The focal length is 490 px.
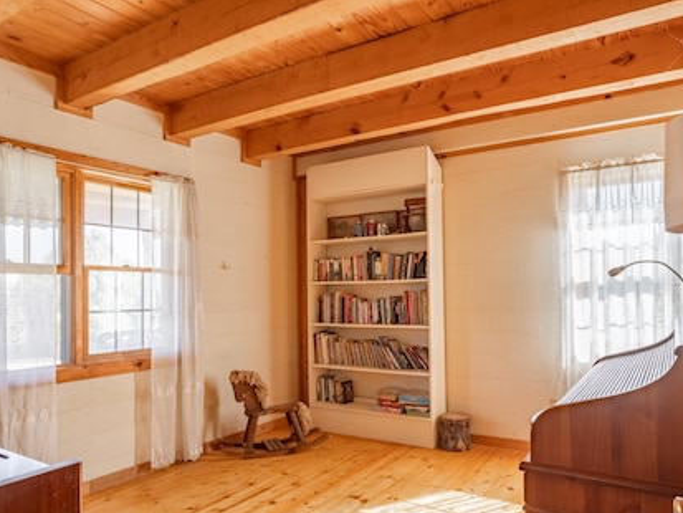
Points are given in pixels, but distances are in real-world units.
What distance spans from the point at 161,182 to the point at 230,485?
6.98 ft

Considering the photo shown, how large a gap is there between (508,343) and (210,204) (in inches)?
104

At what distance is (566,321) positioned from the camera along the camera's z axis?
3.60 meters

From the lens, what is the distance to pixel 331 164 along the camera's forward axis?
175 inches

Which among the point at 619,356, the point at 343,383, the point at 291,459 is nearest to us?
the point at 619,356

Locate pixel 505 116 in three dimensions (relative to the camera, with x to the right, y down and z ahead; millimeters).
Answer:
(1279, -1081, 3902)

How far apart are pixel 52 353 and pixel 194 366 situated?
100cm

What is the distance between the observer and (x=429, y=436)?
381cm

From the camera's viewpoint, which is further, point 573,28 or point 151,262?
point 151,262

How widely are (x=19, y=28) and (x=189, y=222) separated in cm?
149

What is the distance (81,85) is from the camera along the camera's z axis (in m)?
2.97

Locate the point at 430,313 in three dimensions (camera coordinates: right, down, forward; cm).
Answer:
(71, 46, 389)

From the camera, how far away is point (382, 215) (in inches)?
174

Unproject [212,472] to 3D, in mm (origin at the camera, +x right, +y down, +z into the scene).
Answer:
(-894, 1500, 3307)

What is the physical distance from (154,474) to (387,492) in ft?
5.26

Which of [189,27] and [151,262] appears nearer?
[189,27]

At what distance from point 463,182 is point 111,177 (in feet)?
8.85

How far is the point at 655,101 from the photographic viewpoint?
3382 mm

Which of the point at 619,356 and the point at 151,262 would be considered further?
the point at 151,262

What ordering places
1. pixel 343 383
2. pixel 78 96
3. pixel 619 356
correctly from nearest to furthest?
pixel 619 356, pixel 78 96, pixel 343 383

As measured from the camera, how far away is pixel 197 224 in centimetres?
374

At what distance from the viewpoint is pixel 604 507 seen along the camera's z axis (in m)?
1.17

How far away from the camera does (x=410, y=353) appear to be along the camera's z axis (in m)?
4.03
